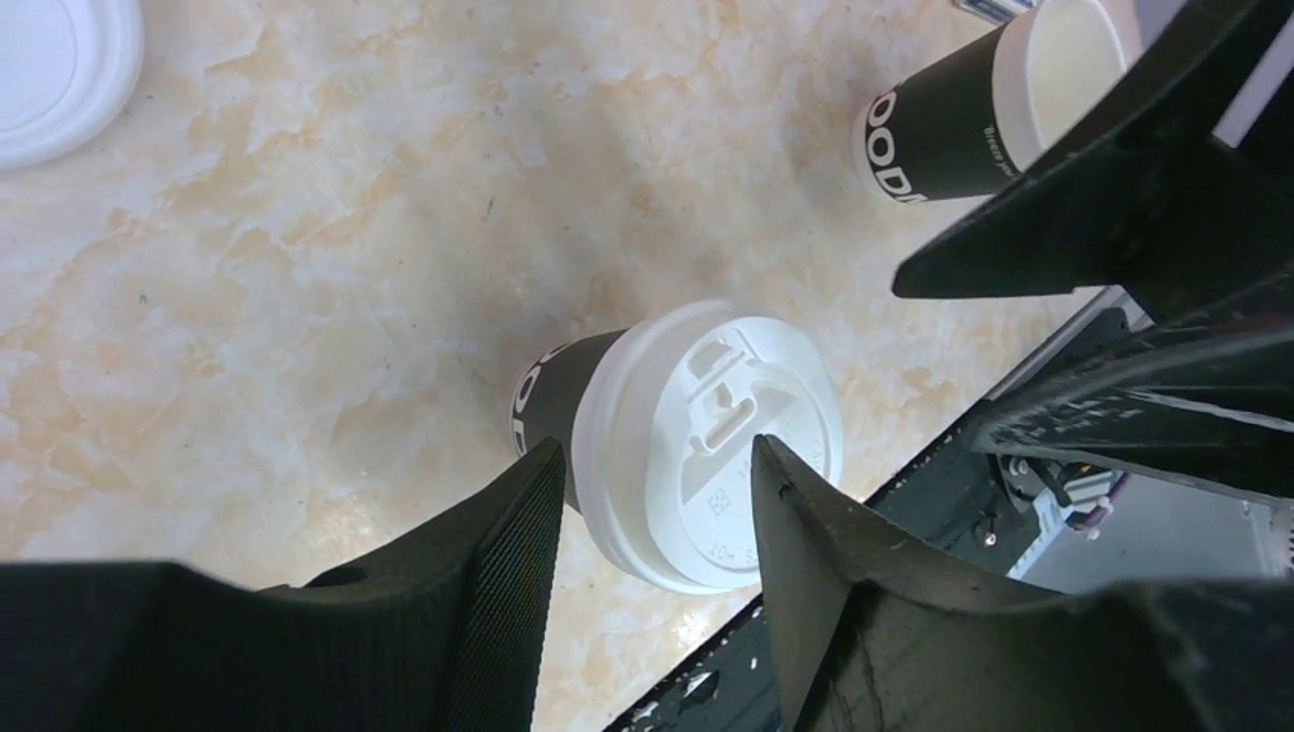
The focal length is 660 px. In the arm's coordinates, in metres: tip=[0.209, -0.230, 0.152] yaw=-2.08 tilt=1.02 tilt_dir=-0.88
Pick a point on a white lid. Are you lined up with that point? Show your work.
White lid: pixel (74, 38)
Going straight down, the gripper lands at: (614, 445)
Offset right in the picture ~ -0.128 m
Offset up in the picture ~ 0.114 m
Picture right, in the arm's axes = (cos(yaw), sin(yaw)) = (cos(-2.08), sin(-2.08)) = (-0.487, -0.873)
Picture up, in the arm's axes = (-sin(yaw), cos(yaw)) = (0.873, -0.487)
Move = offset right * picture right + offset up * picture up = -0.128 * (-0.487, -0.873) + 0.114 * (0.873, -0.487) = (0.162, 0.056) m
Goal = tip + move = (0.209, -0.230) + (0.162, 0.056) = (0.371, -0.174) m
Distance to move = sqrt(0.162**2 + 0.056**2) = 0.171 m
Lined up (within 0.02 m)? 0.171 >= 0.02, so no
